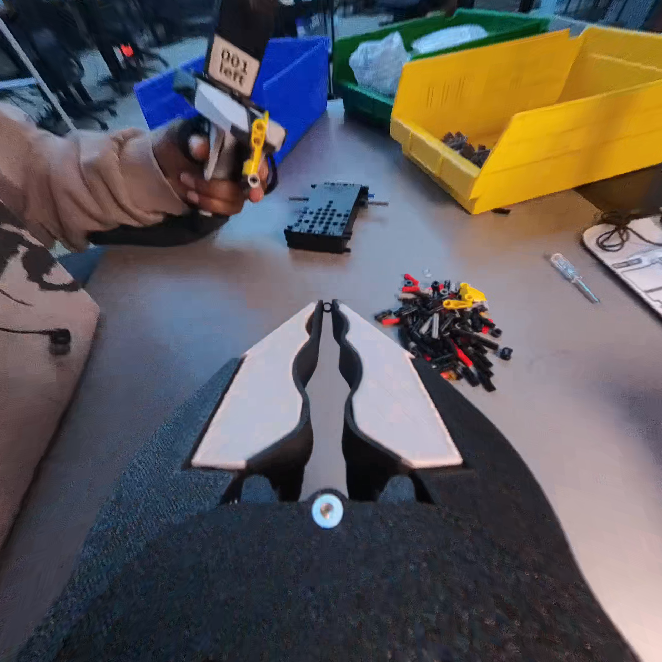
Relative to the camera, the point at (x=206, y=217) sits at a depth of 0.35 m.
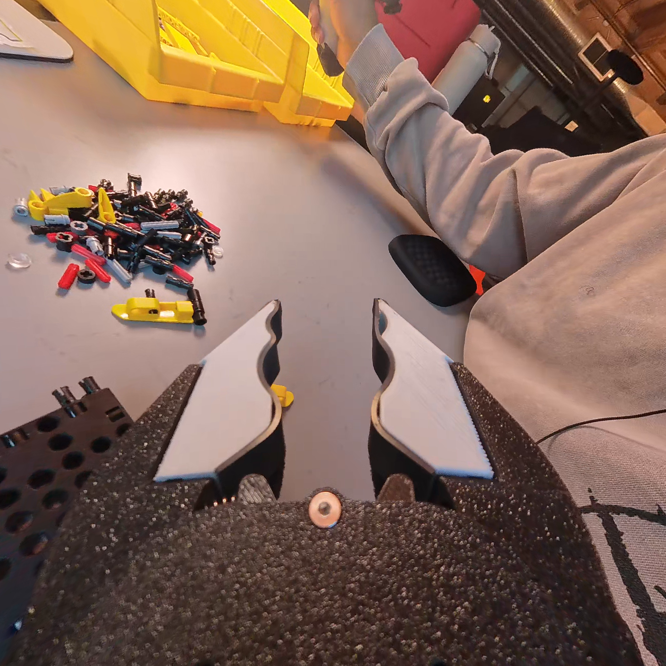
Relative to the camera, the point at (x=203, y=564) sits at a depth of 0.05 m.
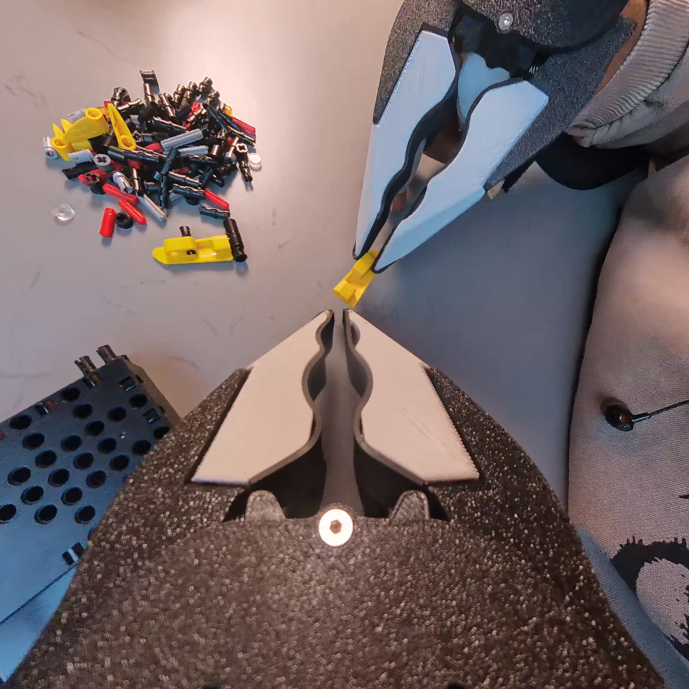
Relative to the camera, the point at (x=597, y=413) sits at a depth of 0.18 m.
